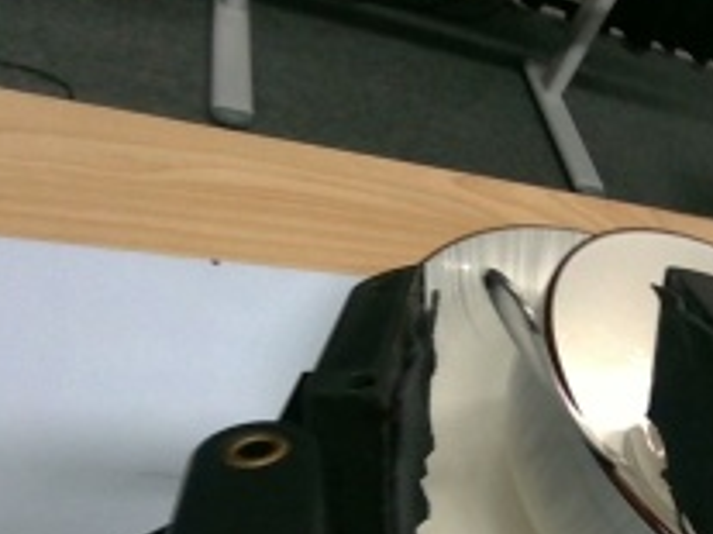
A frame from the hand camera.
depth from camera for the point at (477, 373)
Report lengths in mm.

Approximately 227 millimeters.

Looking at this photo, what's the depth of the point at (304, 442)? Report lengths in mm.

Somewhere near 73 millimeters.

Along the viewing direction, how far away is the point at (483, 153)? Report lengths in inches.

60.1 inches.

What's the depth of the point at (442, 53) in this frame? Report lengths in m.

1.786 meters, roughly.

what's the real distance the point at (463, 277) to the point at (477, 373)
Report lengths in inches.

approx 1.3 inches

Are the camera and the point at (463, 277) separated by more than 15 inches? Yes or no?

No

